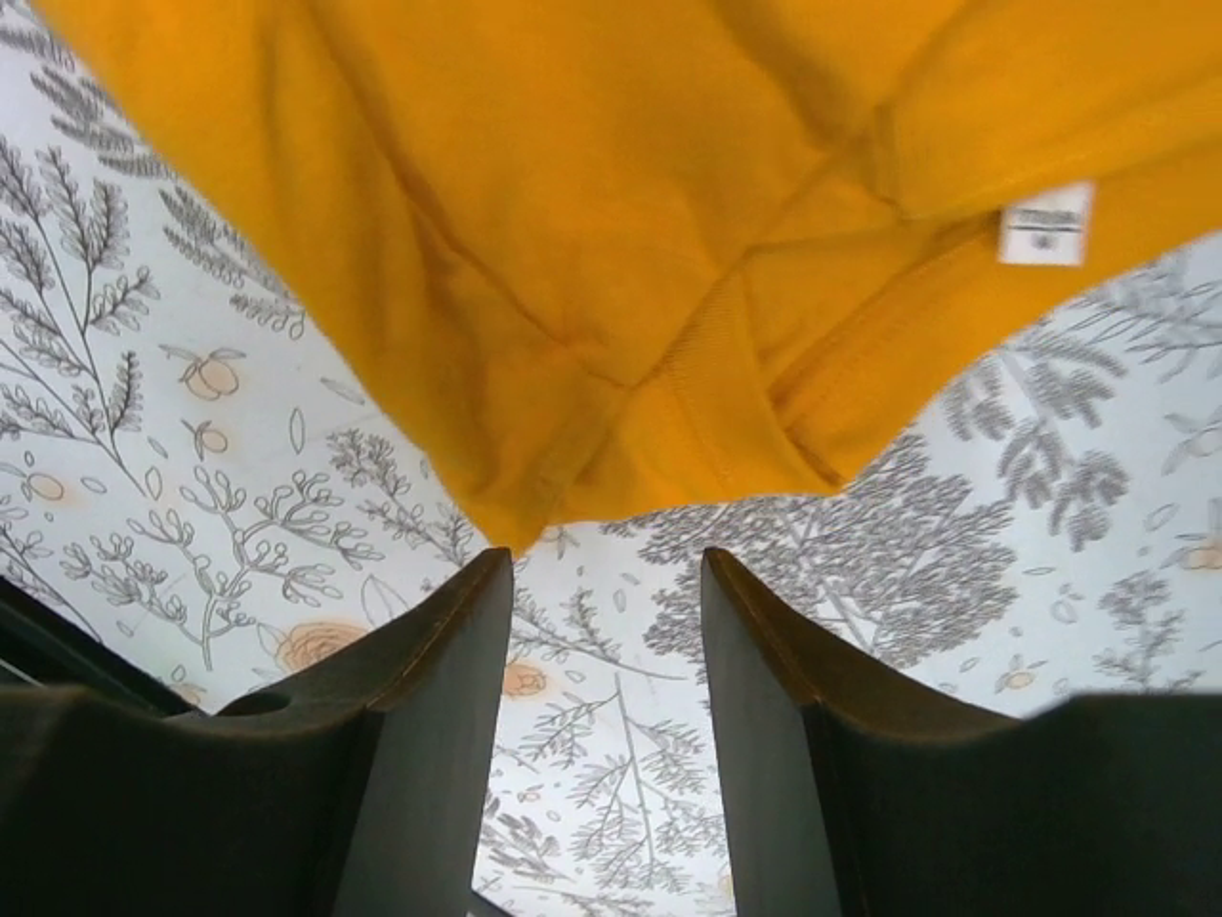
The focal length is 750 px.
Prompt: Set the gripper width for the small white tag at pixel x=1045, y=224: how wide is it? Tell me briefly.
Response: 1.5 cm wide.

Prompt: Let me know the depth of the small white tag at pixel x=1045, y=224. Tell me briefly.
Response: I'd say 13.9 cm.

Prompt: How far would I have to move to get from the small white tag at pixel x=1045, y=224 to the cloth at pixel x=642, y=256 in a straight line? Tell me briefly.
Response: Approximately 7.6 cm.

